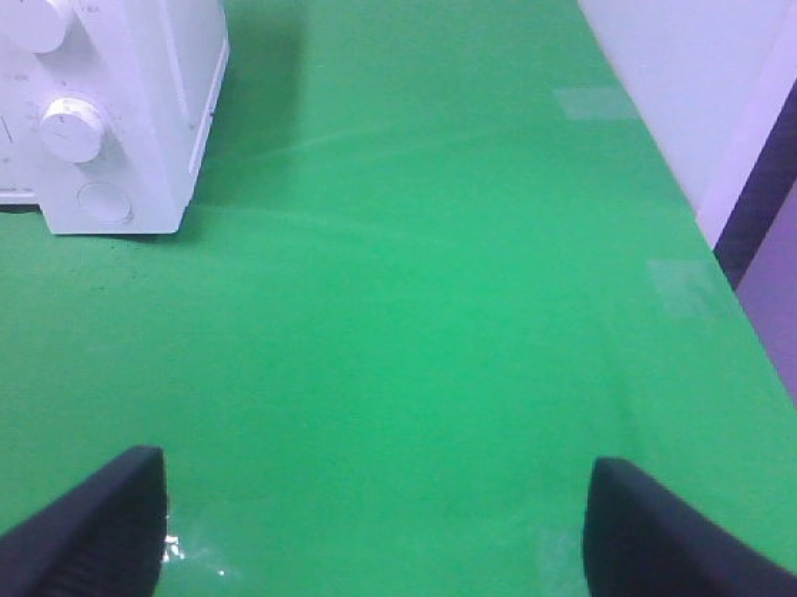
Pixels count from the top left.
<question>Would the gripper's fingertips be short of the round button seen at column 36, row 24 after a 16 cm push forward?</question>
<answer>Yes</answer>
<question>Please indicate whether the robot's gripper is to the left or right of the round button in the image.</question>
<answer>Right</answer>
<question>Looking at this photo, which direction (right or left) should the gripper shift to avoid the microwave seen at column 72, row 107?</question>
<answer>Right</answer>
<question>Moving the gripper 70 cm ahead, are its fingertips carried past the microwave seen at column 72, row 107?</question>
<answer>Yes</answer>
